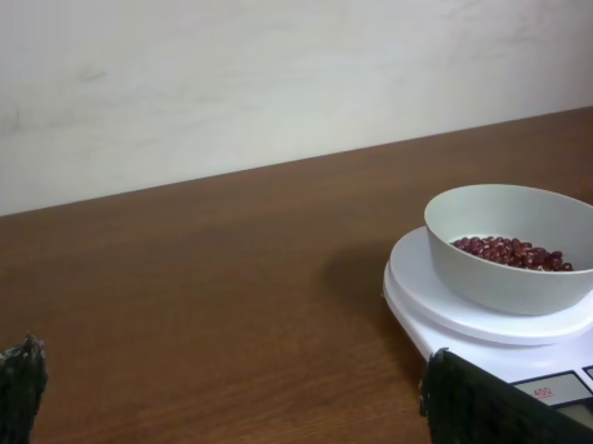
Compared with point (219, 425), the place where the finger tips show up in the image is higher.
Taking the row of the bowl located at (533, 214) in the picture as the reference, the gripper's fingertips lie below it.
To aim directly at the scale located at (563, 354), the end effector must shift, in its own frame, down.
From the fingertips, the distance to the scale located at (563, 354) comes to 27.2 cm.
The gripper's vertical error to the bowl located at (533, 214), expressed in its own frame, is 6.1 cm down.
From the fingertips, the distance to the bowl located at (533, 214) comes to 32.9 cm.
